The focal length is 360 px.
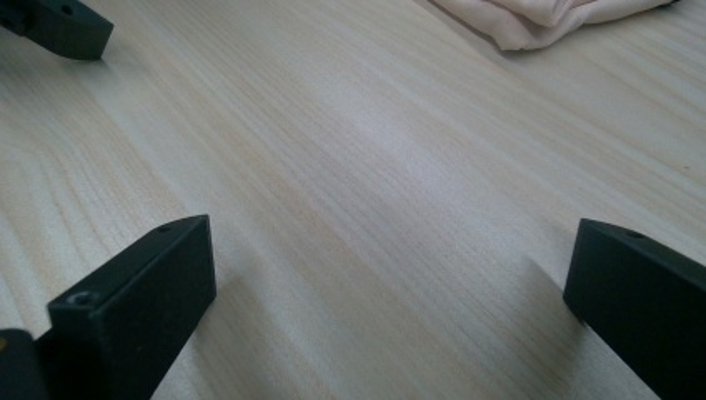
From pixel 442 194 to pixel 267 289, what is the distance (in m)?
0.057

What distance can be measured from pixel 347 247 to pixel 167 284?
0.160ft

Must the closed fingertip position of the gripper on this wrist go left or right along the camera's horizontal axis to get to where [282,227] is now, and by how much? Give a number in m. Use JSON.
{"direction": "left", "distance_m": 0.029}

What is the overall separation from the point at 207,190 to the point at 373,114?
60 mm

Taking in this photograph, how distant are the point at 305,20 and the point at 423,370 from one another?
134 millimetres

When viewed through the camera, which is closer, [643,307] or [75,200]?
[643,307]

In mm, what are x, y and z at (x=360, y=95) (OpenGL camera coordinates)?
(3, 37, -128)

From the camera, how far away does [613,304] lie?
70mm

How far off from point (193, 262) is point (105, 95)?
3.71 inches

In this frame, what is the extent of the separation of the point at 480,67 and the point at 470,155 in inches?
1.62

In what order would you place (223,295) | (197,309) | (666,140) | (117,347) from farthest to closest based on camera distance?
1. (666,140)
2. (223,295)
3. (197,309)
4. (117,347)

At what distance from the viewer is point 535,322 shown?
9.2 centimetres

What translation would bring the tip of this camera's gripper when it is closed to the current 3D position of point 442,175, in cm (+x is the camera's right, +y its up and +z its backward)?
(1.9, 1.4, 0.0)

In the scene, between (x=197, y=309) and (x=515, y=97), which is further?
(x=515, y=97)

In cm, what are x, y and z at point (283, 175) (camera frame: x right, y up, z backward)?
(-2.1, 0.7, -11.3)

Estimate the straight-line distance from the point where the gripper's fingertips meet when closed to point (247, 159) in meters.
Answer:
0.047

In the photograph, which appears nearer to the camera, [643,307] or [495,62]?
[643,307]

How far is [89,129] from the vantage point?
0.400 ft

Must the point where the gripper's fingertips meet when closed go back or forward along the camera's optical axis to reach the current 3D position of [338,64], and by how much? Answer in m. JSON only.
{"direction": "forward", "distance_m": 0.023}

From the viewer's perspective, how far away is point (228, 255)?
10.0 cm

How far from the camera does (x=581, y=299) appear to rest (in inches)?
3.22

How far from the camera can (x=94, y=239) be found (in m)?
0.103

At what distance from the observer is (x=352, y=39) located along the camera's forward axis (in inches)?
5.59

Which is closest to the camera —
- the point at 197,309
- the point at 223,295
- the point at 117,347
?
the point at 117,347

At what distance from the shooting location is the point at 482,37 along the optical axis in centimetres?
14.3

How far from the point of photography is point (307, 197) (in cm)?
10.9

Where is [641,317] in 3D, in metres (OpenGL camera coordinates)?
(0.052, -0.021, -0.064)
